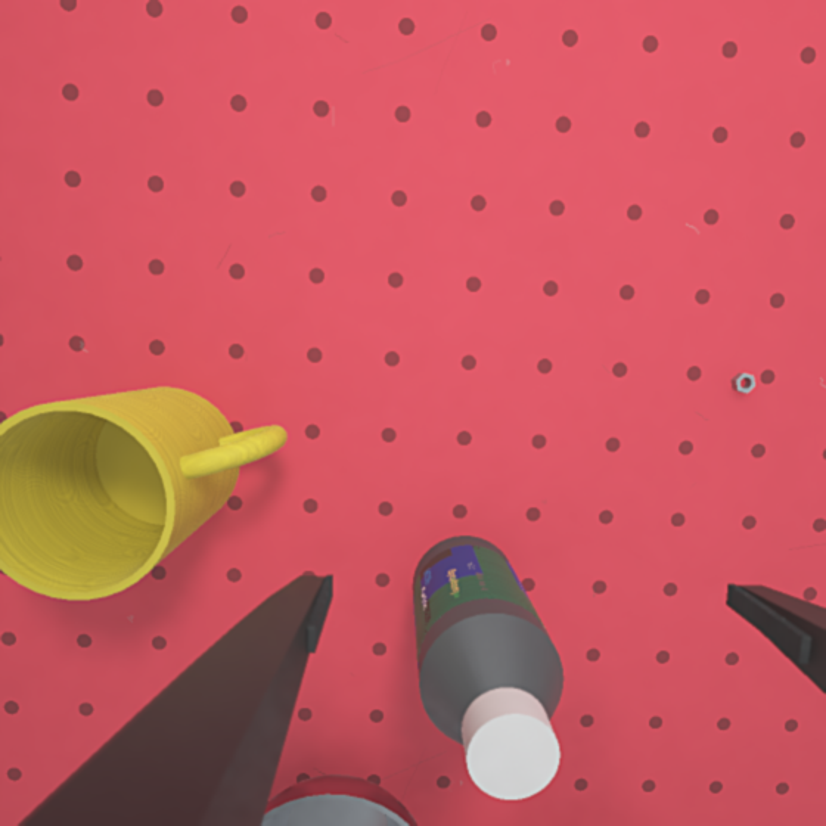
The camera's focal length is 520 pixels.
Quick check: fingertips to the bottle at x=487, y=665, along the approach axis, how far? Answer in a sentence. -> Counting only the direction the gripper points, the bottle at x=487, y=665 is ahead of the jaw tips by 39 mm.
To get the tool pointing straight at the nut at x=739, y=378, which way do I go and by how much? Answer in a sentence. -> Lining the jaws up with the nut at x=739, y=378 requires a translation of 143 mm right and 52 mm up.
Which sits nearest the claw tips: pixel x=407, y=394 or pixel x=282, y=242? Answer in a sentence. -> Considering pixel x=407, y=394 and pixel x=282, y=242, the one nearest the gripper tips turns out to be pixel x=407, y=394.
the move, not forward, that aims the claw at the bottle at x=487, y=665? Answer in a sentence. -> To face the bottle at x=487, y=665 head-on, the hand should translate 5 mm left and 47 mm down.
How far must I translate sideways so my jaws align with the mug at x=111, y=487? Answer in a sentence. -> The off-center distance of the mug at x=111, y=487 from the gripper centerline is 190 mm left.
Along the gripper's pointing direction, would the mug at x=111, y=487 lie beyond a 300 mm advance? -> no
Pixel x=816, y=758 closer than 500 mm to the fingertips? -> yes
